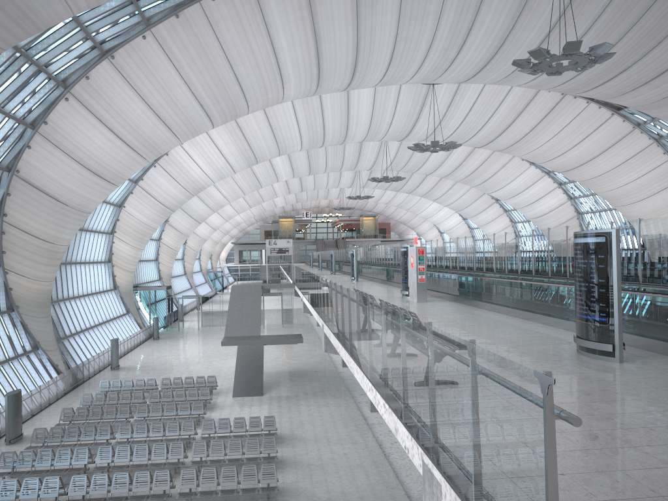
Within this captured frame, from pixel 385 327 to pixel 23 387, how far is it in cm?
2506

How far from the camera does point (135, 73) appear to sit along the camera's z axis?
25.5m

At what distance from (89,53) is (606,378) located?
920 inches

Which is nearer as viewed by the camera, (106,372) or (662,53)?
(662,53)

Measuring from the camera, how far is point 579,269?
8.78 metres

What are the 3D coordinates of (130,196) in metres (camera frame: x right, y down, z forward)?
(-15.54, -4.11, 44.23)

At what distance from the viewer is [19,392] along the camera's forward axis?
2150 centimetres

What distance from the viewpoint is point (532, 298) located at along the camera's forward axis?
13267mm

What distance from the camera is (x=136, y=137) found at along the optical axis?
93.7 feet

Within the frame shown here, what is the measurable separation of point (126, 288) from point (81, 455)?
31843 mm

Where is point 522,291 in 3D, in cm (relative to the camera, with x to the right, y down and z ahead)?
(450, 97, 1378)

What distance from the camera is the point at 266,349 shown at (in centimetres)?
4104

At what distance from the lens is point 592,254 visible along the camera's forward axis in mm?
8444

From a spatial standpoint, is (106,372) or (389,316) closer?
(389,316)

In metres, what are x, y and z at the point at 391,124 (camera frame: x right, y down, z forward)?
(4.80, -10.49, 48.07)

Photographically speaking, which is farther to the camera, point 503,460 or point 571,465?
point 571,465

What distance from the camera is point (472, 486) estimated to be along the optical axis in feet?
11.6

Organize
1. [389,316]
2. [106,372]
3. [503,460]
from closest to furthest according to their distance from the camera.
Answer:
[503,460] < [389,316] < [106,372]

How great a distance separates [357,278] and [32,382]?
1761cm

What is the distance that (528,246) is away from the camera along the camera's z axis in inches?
665

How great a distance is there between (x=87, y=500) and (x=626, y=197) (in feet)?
168

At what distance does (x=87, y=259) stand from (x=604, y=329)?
127 ft

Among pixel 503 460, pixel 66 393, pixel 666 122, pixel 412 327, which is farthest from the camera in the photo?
pixel 666 122
